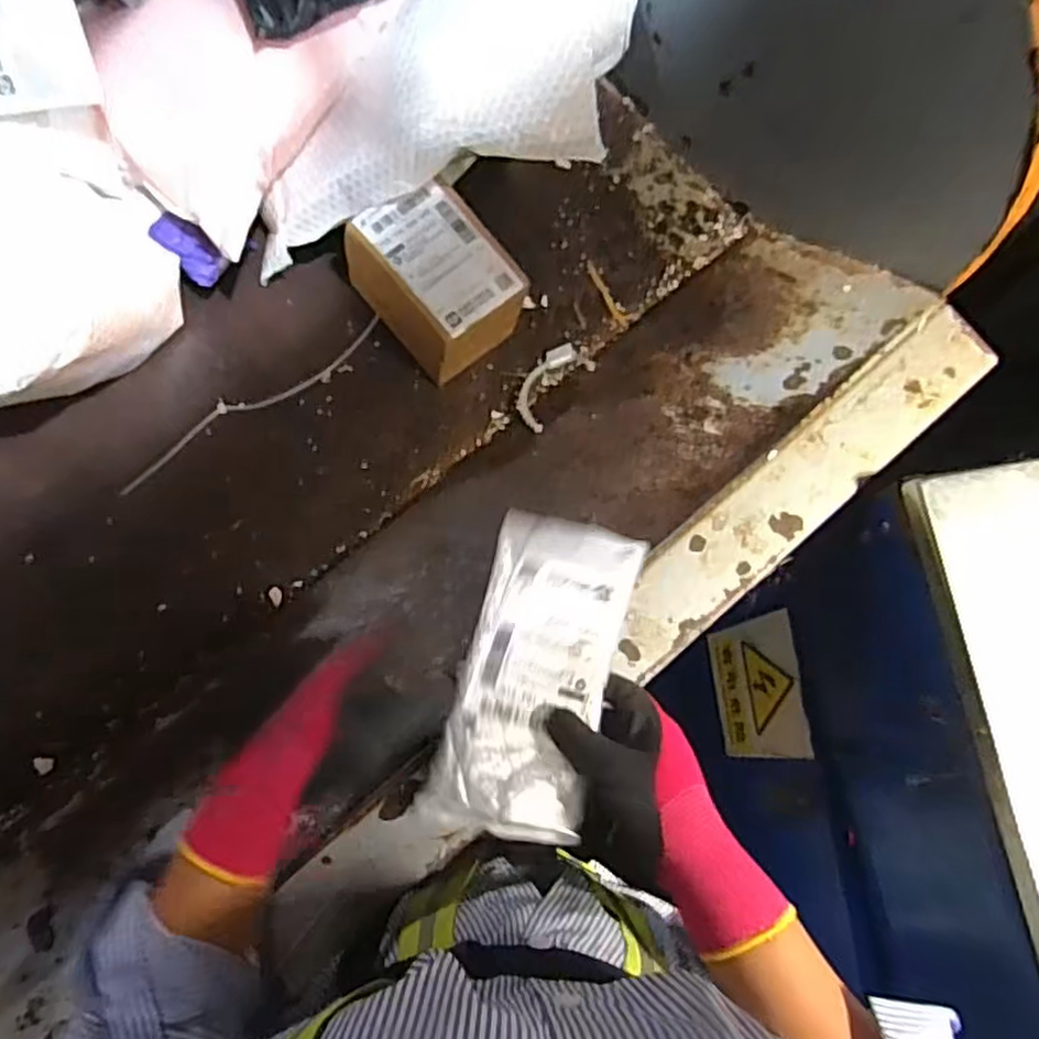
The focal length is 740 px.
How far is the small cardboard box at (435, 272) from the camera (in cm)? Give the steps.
Opposite edges: (372, 210), (491, 351)
Real size ≈ 15.9 cm
Size in pixels = √((491 − 372)² + (351 − 210)²) = 185 px
Depth = focal length × real size ÷ size in pixels = 740 × 15.9 ÷ 185 = 63.6 cm
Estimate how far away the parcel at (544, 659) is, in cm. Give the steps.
Opposite edges: (568, 520), (493, 837)
Real size ≈ 21.6 cm
Size in pixels = √((568 − 493)² + (837 − 520)²) = 326 px
Depth = focal length × real size ÷ size in pixels = 740 × 21.6 ÷ 326 = 49.0 cm
